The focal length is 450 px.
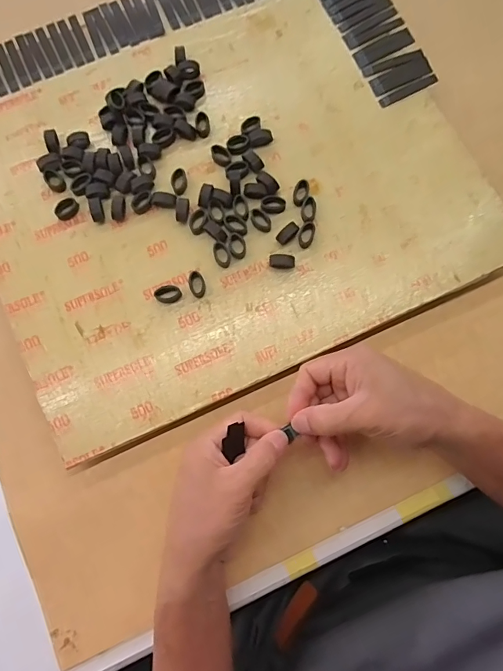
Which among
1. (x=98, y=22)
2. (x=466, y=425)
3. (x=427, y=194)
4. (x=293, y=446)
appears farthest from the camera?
(x=98, y=22)

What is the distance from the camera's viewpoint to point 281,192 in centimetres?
40.5

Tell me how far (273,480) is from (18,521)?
215 mm

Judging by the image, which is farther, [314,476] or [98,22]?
[98,22]

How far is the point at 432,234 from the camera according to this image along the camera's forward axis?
15.72 inches

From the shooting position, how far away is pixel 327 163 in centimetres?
41.7

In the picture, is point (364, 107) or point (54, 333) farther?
point (364, 107)

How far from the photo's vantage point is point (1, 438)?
38.3 cm

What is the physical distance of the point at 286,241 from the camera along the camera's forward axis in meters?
0.397

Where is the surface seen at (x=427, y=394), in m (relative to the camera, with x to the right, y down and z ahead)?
(0.124, 0.041, 0.309)

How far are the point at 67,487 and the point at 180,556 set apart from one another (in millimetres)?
135

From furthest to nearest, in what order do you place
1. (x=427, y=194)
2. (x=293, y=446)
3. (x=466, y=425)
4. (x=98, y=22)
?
1. (x=98, y=22)
2. (x=427, y=194)
3. (x=293, y=446)
4. (x=466, y=425)

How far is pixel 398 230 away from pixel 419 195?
40mm

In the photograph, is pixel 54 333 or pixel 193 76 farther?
pixel 193 76

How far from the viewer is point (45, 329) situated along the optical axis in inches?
15.20

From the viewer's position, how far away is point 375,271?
396mm

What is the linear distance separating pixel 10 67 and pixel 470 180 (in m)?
0.456

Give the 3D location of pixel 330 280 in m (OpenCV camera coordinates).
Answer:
(0.070, -0.048, 0.394)

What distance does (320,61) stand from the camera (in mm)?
444

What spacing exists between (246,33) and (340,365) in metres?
0.354

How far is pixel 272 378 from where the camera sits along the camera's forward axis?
380 millimetres

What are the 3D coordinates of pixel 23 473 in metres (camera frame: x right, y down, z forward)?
(-0.194, 0.118, 0.380)

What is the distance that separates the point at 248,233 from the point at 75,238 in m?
0.156
